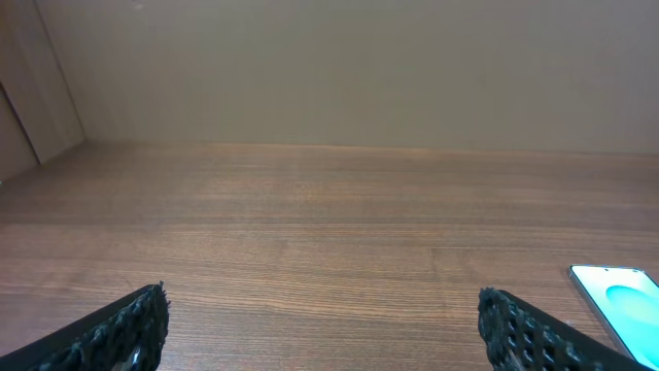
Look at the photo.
fingertip-to-phone distance:
35.8 cm
